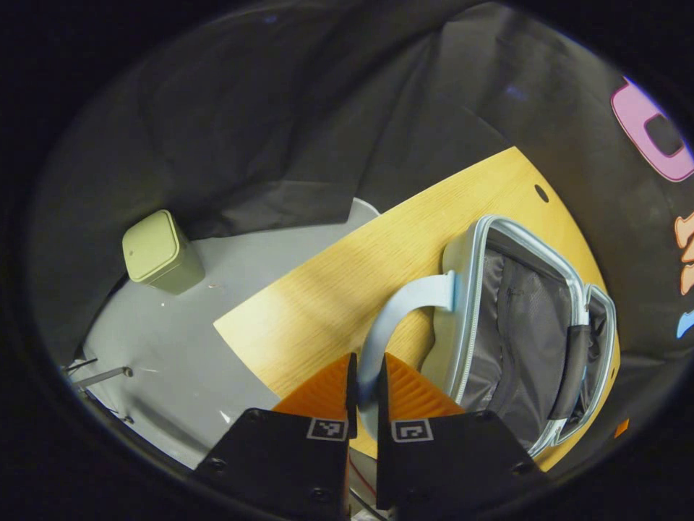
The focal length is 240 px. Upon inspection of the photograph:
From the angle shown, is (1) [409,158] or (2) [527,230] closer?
(2) [527,230]

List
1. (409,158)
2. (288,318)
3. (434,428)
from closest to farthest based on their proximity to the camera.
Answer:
(434,428)
(288,318)
(409,158)

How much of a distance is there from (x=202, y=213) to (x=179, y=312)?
1.264 feet

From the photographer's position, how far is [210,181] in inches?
18.90

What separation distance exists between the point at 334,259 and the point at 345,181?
64.5 cm

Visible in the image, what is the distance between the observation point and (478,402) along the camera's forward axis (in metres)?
0.132

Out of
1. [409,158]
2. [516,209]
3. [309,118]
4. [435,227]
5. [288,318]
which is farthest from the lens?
[409,158]

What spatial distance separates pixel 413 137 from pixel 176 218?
771 mm

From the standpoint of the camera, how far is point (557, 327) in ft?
0.593

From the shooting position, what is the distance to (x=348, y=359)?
0.420 feet

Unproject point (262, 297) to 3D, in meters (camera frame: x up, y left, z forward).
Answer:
(-0.028, 0.058, 0.147)

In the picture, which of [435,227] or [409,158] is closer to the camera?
[435,227]

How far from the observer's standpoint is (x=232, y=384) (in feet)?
1.975

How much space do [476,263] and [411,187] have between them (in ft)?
2.376

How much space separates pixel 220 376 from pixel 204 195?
0.636 m

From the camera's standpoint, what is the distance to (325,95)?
1.324 feet

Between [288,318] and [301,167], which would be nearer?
[288,318]

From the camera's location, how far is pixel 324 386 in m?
0.099

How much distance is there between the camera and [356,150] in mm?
634

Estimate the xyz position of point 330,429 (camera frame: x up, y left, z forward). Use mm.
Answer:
(-67, 8, 61)

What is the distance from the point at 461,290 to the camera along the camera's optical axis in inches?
5.53

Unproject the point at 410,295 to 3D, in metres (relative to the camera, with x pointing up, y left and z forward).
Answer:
(-0.026, -0.040, 0.143)

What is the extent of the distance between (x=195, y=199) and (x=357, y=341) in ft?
1.977
